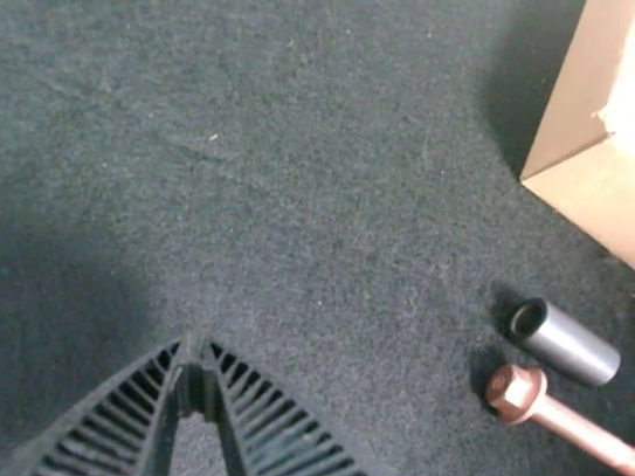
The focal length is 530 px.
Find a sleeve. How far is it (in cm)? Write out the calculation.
Position in the image: (566, 340)
Edge pixels: (550, 365), (578, 322)
Size in the image = sqrt((578 - 550)^2 + (365 - 322)^2) = 51 px
Physical size: about 1.6 cm
Distance from the camera = focal length * physical size / size in the image = 530 * 1.6 / 51 = 16.6 cm
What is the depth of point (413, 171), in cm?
18.7
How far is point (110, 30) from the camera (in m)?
0.16
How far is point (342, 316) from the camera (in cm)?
16.3
